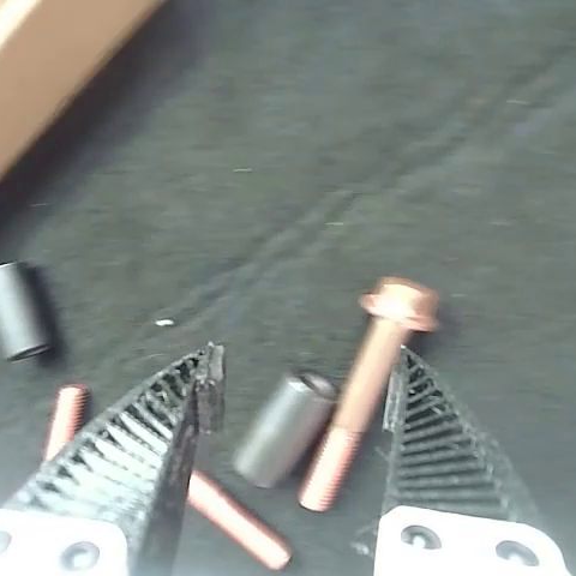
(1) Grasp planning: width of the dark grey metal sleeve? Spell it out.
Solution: Two centimetres
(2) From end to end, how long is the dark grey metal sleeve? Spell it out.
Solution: Four centimetres
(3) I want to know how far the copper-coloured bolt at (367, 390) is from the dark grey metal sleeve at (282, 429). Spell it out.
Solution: Three centimetres
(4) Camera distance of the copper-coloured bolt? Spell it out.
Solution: Sixteen centimetres
